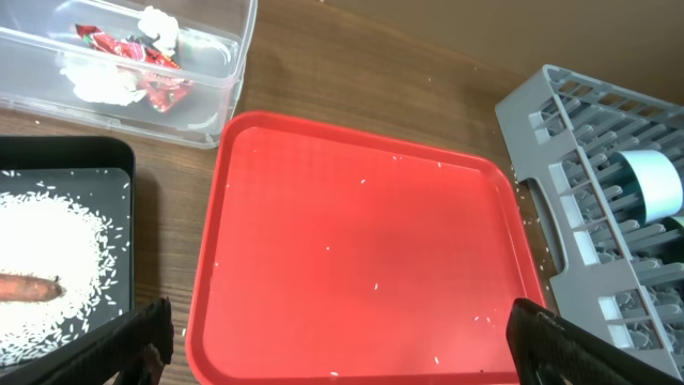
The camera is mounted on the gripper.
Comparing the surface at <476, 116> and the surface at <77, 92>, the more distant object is the surface at <476, 116>.
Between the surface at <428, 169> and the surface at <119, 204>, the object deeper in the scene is the surface at <428, 169>.
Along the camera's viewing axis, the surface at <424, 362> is thirty-six centimetres out.
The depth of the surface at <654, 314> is thirty-six centimetres.
